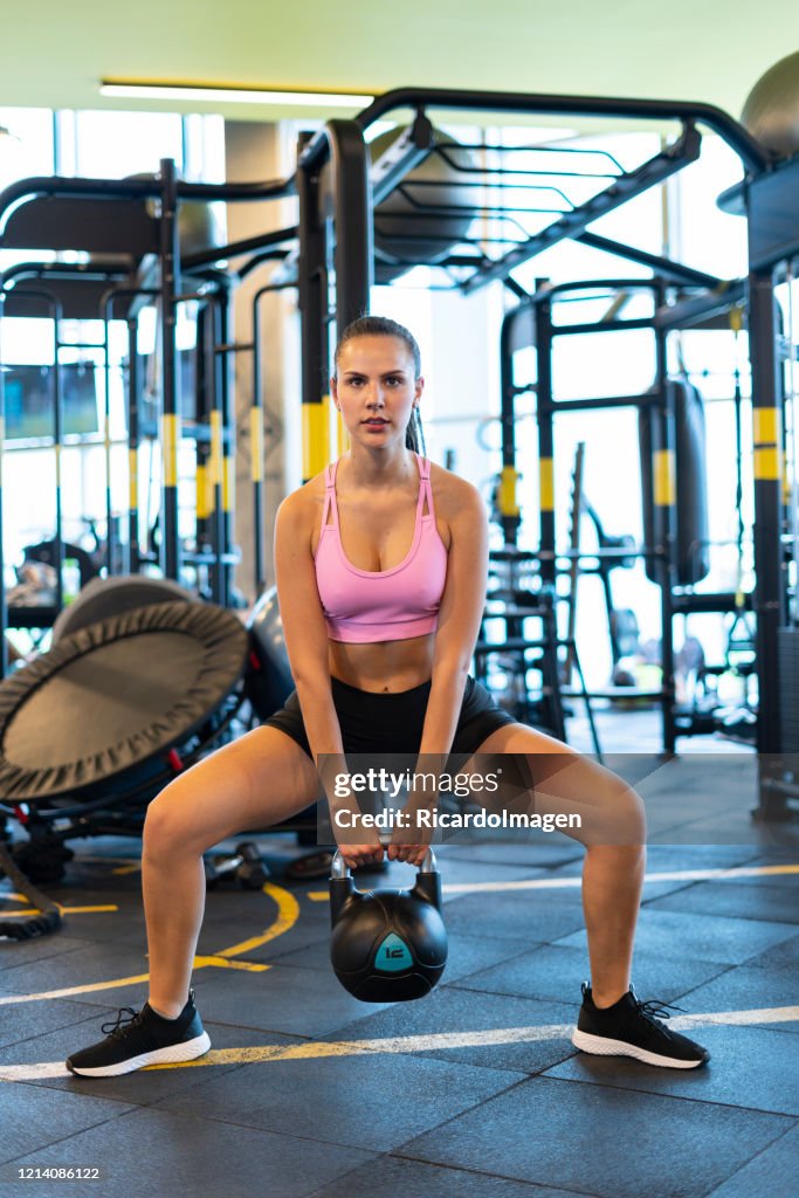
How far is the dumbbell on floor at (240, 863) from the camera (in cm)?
371.1
